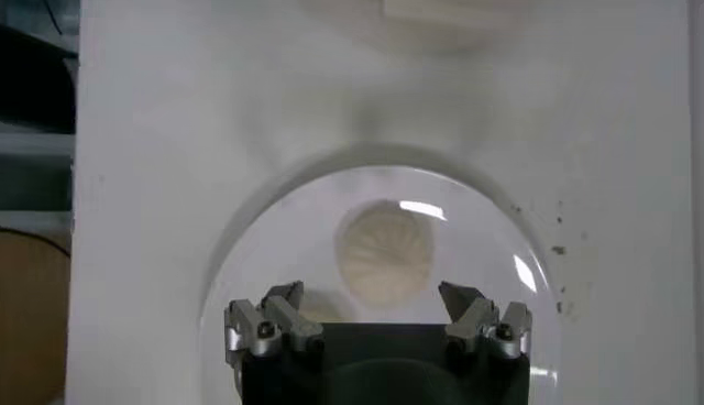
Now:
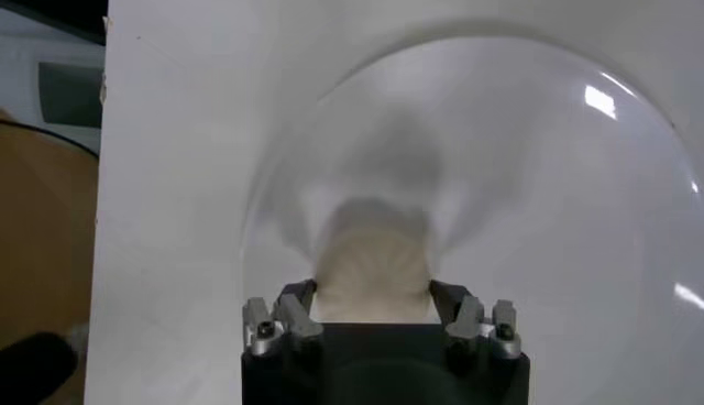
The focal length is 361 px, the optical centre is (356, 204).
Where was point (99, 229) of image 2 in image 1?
[71, 339]
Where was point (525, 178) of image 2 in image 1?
[415, 260]
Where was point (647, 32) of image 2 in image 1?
[490, 144]
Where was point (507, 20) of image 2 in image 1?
[389, 143]
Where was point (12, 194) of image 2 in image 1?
out of view
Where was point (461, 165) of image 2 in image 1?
[366, 256]
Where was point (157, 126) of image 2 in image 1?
[120, 247]
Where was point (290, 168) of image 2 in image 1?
[231, 276]
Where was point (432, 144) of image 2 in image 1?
[342, 242]
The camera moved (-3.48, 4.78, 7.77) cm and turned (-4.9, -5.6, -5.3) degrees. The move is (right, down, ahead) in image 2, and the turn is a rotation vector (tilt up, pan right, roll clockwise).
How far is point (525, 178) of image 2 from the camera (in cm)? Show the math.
Match in image 1: (415, 260)
Lens distortion: small
Without the rotation = (415, 260) rotated by (4.9, 5.6, 5.3) degrees = (447, 236)
Parallax in x = 447 − 525 = -78 px
Pixels from centre = 447 − 356 = 91 px
Depth = (focal length × move right − pixels from centre × move ahead) ÷ parallax = (361 × (-3.48) − 91 × 7.77) ÷ (-78) = (-1256.28 − 707.07) ÷ (-78) = -1963.35 ÷ (-78) = 25.2 cm
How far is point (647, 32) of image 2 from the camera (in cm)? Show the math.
Match in image 1: (490, 144)
Lens distortion: small
Without the rotation = (490, 144) rotated by (4.9, 5.6, 5.3) degrees = (541, 124)
Parallax in x = 541 − 647 = -106 px
Pixels from centre = 541 − 356 = 185 px
Depth = (focal length × move right − pixels from centre × move ahead) ÷ parallax = (361 × (-3.48) − 185 × 7.77) ÷ (-106) = (-1256.28 − 1437.45) ÷ (-106) = -2693.73 ÷ (-106) = 25.4 cm
